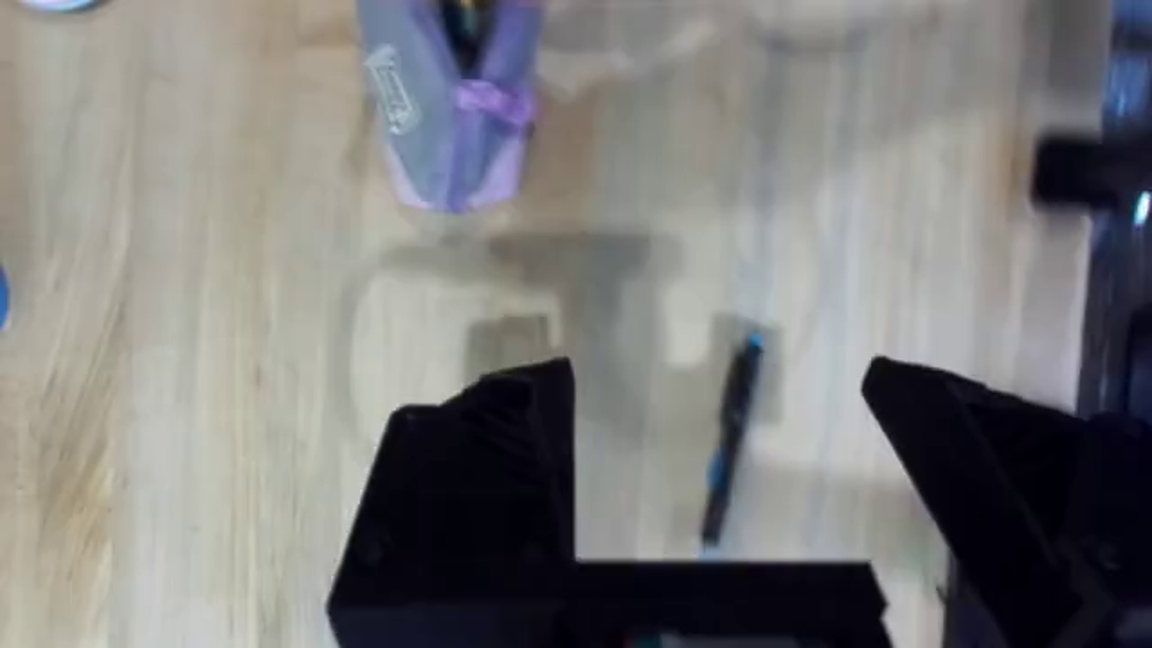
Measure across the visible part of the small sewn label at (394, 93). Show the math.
Physical size ≈ 4.4 cm
Edge pixels: (379, 49), (408, 130)
Size in the image = √((408 - 379)² + (130 - 49)²) = 86 px
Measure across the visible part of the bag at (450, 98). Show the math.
Physical size ≈ 9.1 cm
Edge pixels: (450, 38), (450, 211)
Size in the image = 211 - 38 = 173 px
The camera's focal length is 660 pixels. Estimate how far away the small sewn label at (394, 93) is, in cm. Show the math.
Depth = focal length · physical size / size in the image = 660 · 4.4 / 86 = 33.8 cm
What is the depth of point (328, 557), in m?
0.404
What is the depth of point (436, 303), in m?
0.400
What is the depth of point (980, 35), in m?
0.402
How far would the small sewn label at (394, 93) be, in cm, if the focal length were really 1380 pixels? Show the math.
Depth = focal length · physical size / size in the image = 1380 · 4.4 / 86 = 70.6 cm
